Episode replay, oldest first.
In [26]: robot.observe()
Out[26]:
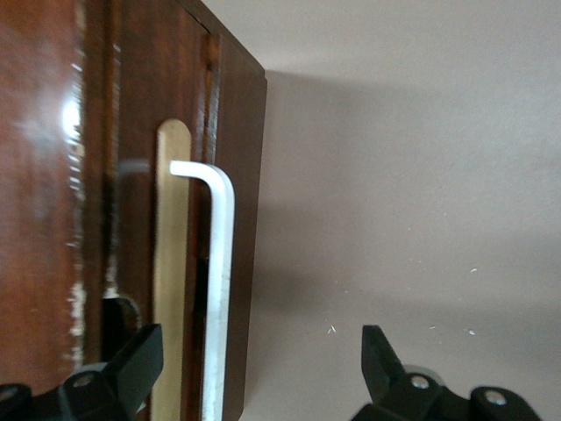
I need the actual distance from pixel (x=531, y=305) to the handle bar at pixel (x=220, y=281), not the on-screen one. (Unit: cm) 26.3 centimeters.
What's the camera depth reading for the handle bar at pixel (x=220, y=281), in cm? 17.1 centimeters.
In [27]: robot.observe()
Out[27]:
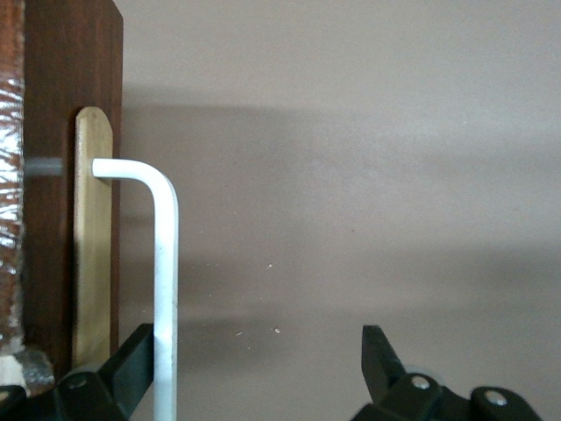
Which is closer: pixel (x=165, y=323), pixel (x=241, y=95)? Pixel (x=165, y=323).
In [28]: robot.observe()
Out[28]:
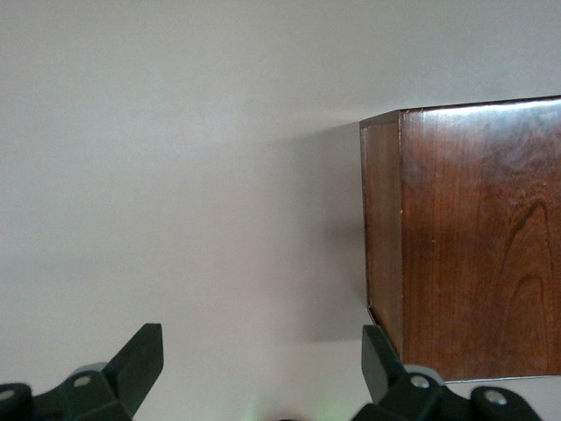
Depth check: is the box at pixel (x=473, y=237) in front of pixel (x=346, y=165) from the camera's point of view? Yes.
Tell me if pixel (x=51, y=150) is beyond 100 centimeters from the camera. No.
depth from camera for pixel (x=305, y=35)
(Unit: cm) 55.4 centimeters.
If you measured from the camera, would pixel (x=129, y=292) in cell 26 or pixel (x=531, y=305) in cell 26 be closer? Pixel (x=129, y=292) in cell 26.
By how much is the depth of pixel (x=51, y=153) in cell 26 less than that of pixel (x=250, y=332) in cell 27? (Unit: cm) 16.0 centimeters.
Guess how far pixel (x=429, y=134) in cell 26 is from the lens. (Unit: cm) 28.5 centimeters.
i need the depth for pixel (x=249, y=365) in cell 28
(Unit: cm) 67.3 centimeters.
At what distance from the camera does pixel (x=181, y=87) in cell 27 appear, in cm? 28.1 centimeters.
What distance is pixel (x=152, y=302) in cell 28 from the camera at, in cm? 65.0 centimeters.
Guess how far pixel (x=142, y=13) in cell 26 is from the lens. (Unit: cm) 14.6 centimeters.
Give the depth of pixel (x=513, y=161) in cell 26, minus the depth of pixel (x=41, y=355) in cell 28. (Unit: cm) -40.5 centimeters.
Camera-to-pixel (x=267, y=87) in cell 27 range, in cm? 28.5 centimeters.
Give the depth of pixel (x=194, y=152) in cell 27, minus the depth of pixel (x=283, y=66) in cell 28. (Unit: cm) -28.3 centimeters.
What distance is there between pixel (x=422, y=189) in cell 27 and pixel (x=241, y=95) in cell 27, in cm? 17.5 centimeters.
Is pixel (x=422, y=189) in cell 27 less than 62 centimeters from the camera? Yes.
